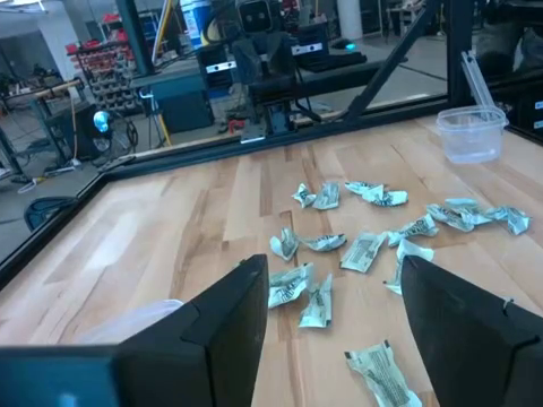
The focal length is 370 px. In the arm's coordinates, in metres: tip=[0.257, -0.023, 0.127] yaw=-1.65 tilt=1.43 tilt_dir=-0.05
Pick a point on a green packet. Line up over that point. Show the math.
Green packet: pixel (371, 362)
Spot straight below the gripper: below the image
Gap right in the image ≈ 0.011 m
Gap up in the image ≈ 0.082 m
Image right, in the arm's axes = (cos(yaw), sin(yaw)) = (cos(-1.65), sin(-1.65)) = (-0.079, -0.997)
Image up, in the arm's axes = (-sin(yaw), cos(yaw)) = (0.997, -0.079)
Move = gap right × image right + gap up × image up = 0.011 × (-0.079, -0.997) + 0.082 × (0.997, -0.079) = (0.081, -0.017) m
Target = tip + move = (0.257, -0.023) + (0.081, -0.017) = (0.338, -0.040) m
Length of the move = √(0.081² + (-0.017)²) = 0.083 m
Lined up already (within 0.02 m)? 0.083 ≥ 0.02, so no
